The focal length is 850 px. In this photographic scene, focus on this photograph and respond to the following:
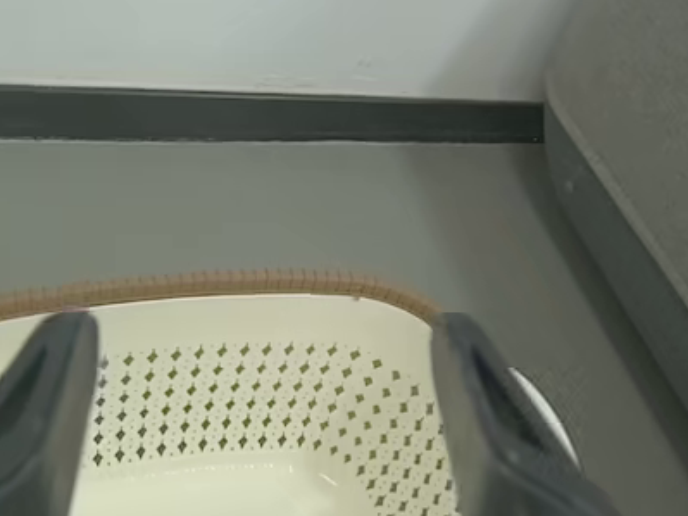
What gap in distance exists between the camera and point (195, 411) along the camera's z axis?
473 millimetres

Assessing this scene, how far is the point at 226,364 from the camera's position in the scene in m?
0.456

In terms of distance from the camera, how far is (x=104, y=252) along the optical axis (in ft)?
1.945

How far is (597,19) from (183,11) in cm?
30.4

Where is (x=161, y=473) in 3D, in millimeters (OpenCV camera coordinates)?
(-108, 129, 484)

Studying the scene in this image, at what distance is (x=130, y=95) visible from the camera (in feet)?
2.132

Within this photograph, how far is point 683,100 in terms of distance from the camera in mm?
569

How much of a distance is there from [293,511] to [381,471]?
0.194ft

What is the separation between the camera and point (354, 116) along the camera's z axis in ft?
2.424

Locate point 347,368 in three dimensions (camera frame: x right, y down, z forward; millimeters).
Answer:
(2, 63, 479)

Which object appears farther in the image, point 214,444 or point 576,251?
point 576,251

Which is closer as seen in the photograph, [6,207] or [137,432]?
[137,432]

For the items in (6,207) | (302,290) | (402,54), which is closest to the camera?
(302,290)

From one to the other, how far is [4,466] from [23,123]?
60.5cm

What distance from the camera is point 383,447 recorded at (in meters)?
0.493

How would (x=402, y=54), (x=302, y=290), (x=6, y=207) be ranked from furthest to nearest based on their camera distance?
(x=402, y=54)
(x=6, y=207)
(x=302, y=290)

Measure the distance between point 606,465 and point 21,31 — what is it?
520 mm

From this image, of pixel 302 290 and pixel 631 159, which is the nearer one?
pixel 302 290

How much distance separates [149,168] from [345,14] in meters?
0.195

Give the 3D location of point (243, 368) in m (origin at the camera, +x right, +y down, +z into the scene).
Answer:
(-0.056, 0.062, 0.462)

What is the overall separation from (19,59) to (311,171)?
0.823ft

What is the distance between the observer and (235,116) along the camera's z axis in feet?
2.286

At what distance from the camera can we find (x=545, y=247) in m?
0.740
